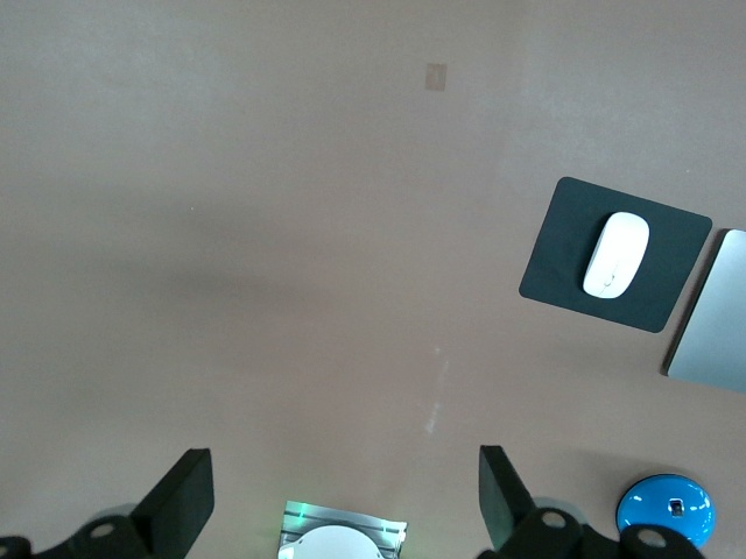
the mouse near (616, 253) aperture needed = 2.4 inches
